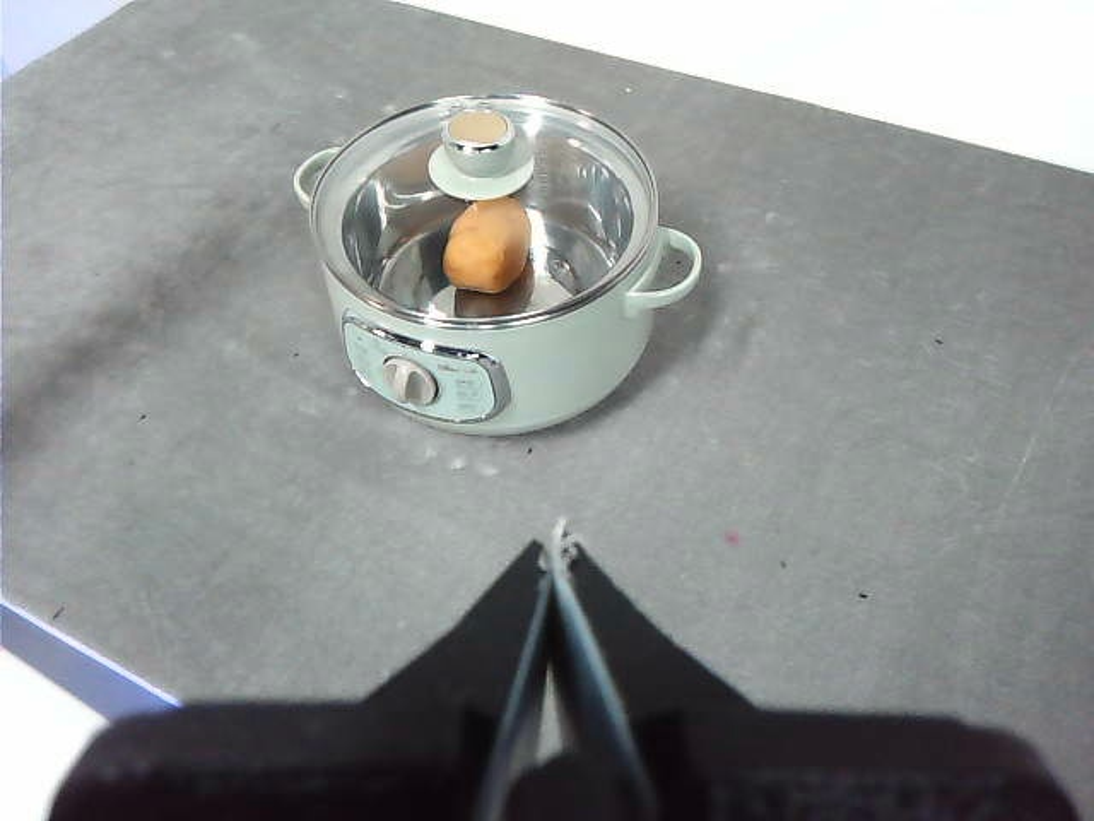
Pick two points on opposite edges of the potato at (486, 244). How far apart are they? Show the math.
Real size ≈ 6.0 cm
Edges: (449, 238), (528, 251)
Size in pixels = sqrt((528 - 449)^2 + (251 - 238)^2) = 80 px
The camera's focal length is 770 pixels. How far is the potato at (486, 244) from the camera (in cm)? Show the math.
Distance = focal length * real size / size in pixels = 770 * 6.0 / 80 = 57.8 cm
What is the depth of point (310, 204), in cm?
56.0
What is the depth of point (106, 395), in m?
0.60
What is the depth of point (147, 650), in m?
0.48
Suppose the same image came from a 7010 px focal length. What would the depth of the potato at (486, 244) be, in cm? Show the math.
Distance = focal length * real size / size in pixels = 7010 * 6.0 / 80 = 525.8 cm
